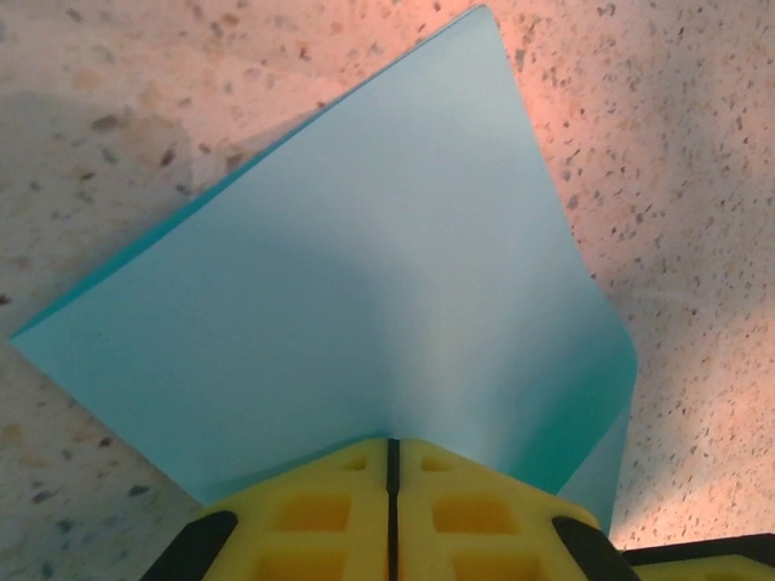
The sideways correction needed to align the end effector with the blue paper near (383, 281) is 0.2 cm left.
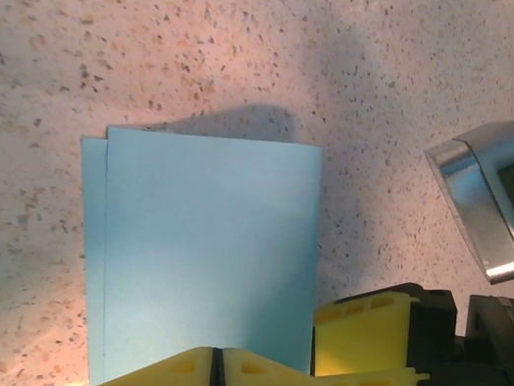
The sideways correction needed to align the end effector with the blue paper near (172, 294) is 1.6 cm left.
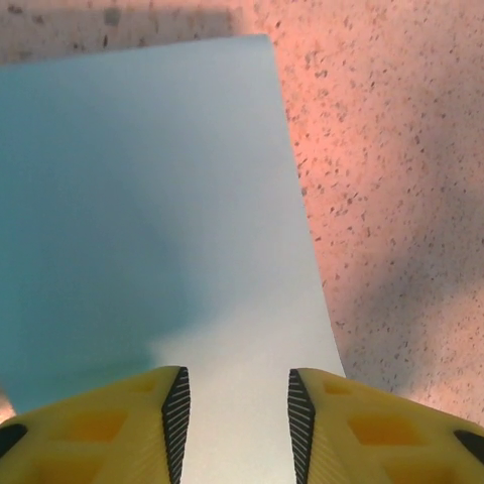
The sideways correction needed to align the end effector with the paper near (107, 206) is 3.2 cm left.
